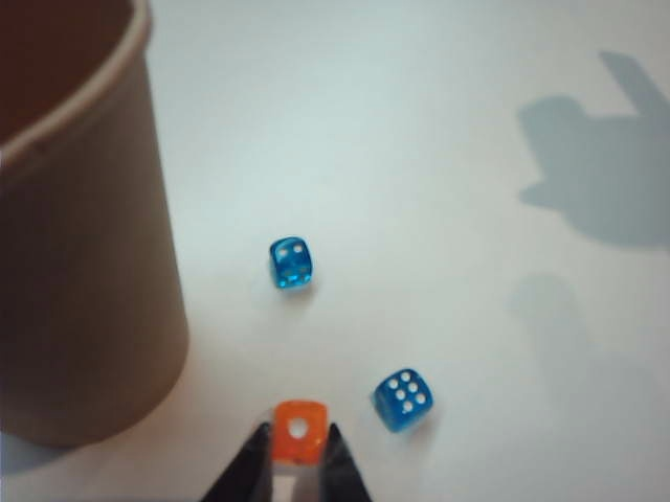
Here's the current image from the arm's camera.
What's the depth of the surface at x=5, y=345 in this frame?
Answer: Approx. 7.1 cm.
Tell me which of the surface at x=429, y=304 and the surface at x=326, y=162 sits nearer to the lens.
Answer: The surface at x=429, y=304.
Work out whether the surface at x=144, y=158 or the surface at x=291, y=482 is the more distant one.
Answer: The surface at x=291, y=482.
